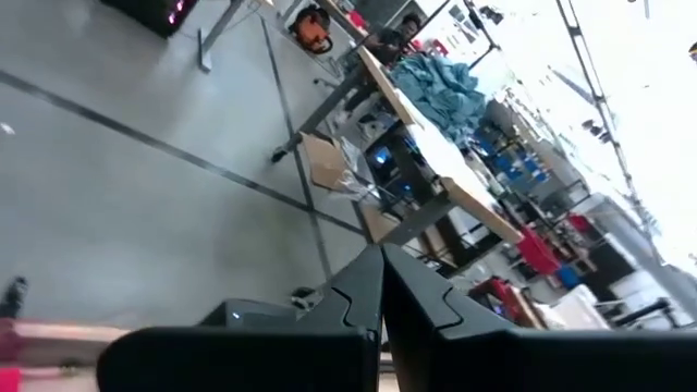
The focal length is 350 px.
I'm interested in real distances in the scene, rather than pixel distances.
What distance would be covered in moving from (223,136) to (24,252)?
1.395 metres

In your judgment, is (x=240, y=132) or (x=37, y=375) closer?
(x=37, y=375)

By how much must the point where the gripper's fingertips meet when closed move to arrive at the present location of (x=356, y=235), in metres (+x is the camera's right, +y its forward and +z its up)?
(0.035, 2.700, -0.273)

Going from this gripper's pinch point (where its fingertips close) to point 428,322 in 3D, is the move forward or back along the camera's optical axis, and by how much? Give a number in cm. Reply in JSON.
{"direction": "back", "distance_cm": 4.8}

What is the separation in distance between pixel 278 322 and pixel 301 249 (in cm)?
118.9

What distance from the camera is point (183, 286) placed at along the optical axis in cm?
143.8

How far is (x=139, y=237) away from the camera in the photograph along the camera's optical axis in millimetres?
1436

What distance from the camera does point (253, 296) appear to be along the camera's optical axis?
1.670 metres

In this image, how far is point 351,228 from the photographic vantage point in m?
2.837

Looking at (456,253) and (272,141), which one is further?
(272,141)

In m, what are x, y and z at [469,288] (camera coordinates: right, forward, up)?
(1.209, 3.575, -0.905)

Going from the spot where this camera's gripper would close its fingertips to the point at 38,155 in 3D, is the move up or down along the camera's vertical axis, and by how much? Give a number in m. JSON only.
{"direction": "up", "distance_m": 0.188}

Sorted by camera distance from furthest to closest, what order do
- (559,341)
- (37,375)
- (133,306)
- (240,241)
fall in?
(240,241)
(133,306)
(37,375)
(559,341)

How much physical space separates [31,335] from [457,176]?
138.4 centimetres

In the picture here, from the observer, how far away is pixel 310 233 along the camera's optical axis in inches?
93.15

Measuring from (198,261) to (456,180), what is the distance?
3.848ft

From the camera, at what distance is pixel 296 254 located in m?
2.121

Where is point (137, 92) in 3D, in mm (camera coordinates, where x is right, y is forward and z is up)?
(-1216, 1993, 610)

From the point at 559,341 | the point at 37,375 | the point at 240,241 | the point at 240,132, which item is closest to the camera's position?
the point at 559,341

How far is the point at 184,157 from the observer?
6.380 ft

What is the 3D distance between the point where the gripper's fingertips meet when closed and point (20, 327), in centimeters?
39.8

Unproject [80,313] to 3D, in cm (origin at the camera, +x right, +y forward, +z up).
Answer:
(-86.4, 111.1, -36.4)

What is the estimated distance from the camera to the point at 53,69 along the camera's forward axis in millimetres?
1649

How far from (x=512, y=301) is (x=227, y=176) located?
1.848m

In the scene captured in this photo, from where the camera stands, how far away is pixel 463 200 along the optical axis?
4.658ft

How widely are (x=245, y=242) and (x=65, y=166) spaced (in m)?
0.834
